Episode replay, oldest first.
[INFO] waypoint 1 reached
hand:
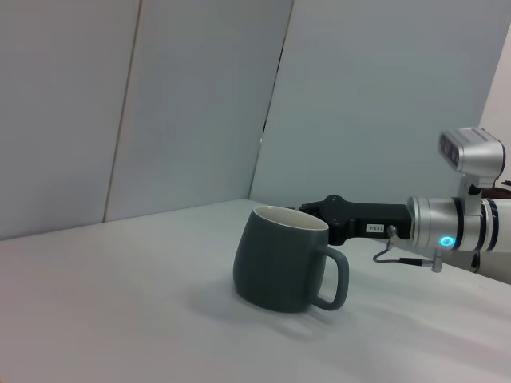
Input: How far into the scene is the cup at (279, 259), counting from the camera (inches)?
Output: Around 18.6 in
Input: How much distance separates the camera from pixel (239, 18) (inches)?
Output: Around 30.3 in
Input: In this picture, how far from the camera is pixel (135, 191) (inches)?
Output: Around 26.3 in
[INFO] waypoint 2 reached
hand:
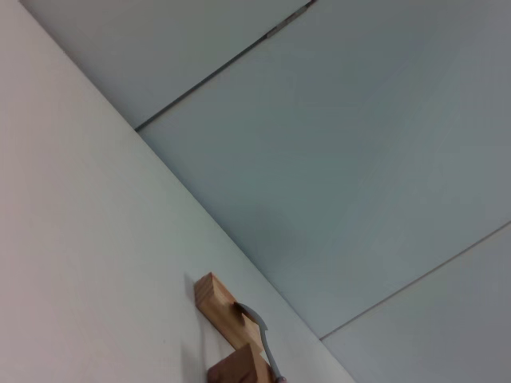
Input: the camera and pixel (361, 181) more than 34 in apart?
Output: Nope
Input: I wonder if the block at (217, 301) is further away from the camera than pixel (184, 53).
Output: Nope
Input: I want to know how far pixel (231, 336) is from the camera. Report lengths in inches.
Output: Around 13.0 in
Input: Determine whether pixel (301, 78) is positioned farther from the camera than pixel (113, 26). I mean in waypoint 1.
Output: Yep
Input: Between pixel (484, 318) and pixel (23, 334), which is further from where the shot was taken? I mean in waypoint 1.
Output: Pixel (484, 318)
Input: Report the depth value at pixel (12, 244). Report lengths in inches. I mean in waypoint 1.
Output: Around 19.7 in
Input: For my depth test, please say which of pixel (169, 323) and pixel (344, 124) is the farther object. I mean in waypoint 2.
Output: Pixel (344, 124)
